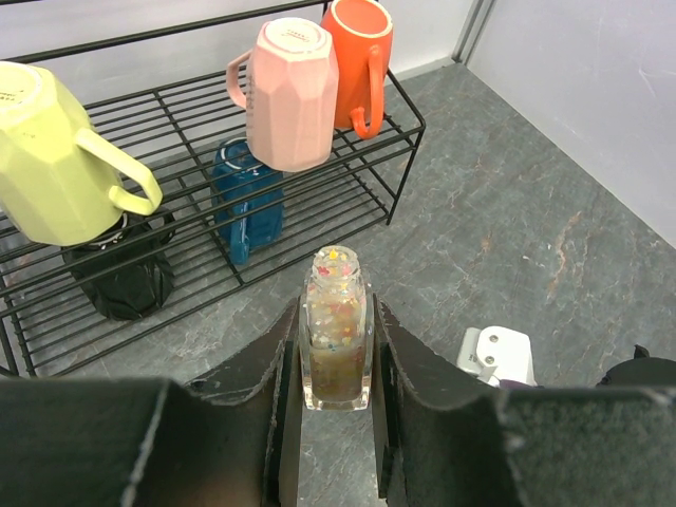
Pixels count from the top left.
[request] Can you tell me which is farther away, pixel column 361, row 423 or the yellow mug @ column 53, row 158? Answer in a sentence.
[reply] It's pixel column 361, row 423.
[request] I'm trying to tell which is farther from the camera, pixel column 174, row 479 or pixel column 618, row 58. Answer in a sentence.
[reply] Pixel column 618, row 58 lies farther out.
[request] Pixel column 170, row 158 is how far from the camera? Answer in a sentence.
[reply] That's 55.7 cm.
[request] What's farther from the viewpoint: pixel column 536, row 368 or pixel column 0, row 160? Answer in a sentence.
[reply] It's pixel column 536, row 368.
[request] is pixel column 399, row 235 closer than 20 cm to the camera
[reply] no
